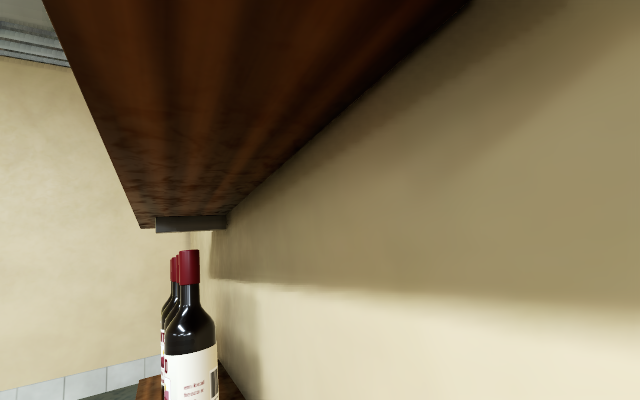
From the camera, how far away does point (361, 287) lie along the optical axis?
247 mm

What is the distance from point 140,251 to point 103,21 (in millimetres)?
1613

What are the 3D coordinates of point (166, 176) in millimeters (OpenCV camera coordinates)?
(-213, -33, 395)

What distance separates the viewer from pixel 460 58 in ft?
0.542

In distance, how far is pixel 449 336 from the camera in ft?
0.564

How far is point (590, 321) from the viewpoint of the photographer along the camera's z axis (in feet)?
0.379

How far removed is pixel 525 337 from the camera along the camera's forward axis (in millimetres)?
136

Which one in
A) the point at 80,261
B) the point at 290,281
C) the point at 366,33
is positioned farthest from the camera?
the point at 80,261

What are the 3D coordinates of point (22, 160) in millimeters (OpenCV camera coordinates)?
(-1398, -186, 1342)

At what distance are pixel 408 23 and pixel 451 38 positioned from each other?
1.07 inches

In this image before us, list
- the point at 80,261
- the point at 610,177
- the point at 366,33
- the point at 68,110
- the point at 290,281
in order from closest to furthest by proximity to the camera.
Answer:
the point at 610,177
the point at 366,33
the point at 290,281
the point at 80,261
the point at 68,110

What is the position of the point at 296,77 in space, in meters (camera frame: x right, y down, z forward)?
(-0.017, -0.090, 0.210)

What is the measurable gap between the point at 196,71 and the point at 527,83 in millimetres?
192

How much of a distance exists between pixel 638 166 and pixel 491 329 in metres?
0.096

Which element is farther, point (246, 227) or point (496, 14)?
point (246, 227)

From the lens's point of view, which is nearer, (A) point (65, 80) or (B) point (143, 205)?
(B) point (143, 205)

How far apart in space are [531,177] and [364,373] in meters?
0.202

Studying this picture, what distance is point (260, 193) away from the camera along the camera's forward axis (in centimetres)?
49.2

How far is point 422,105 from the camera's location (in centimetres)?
18.9

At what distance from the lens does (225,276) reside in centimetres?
75.6

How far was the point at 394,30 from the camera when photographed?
0.573 feet

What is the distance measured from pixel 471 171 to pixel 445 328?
0.096m

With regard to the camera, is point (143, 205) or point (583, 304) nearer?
point (583, 304)
